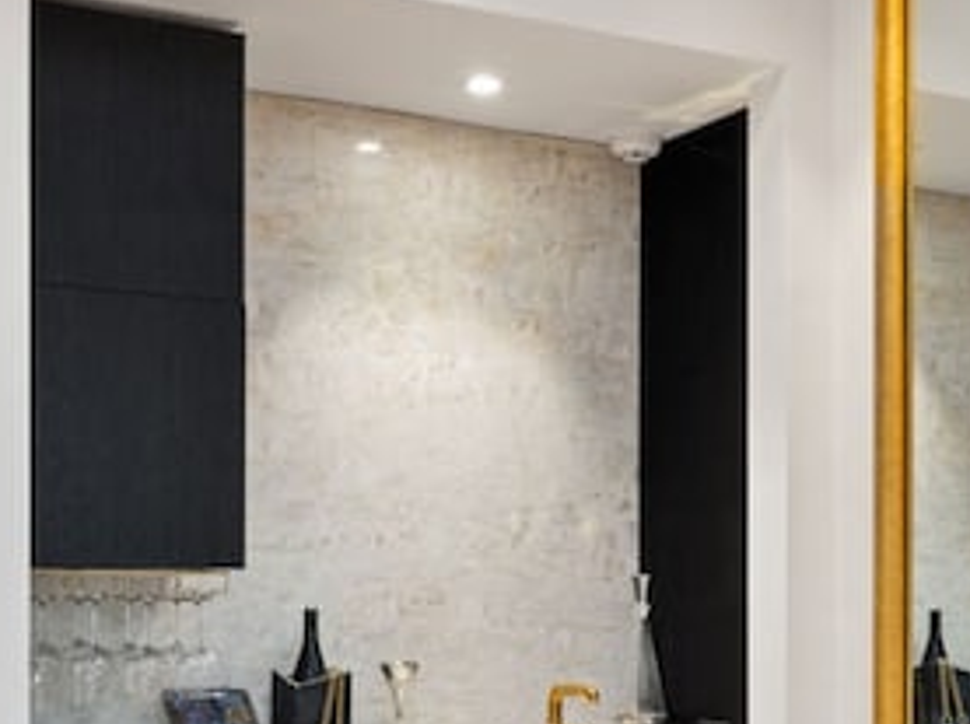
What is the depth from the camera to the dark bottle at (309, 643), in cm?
364.4
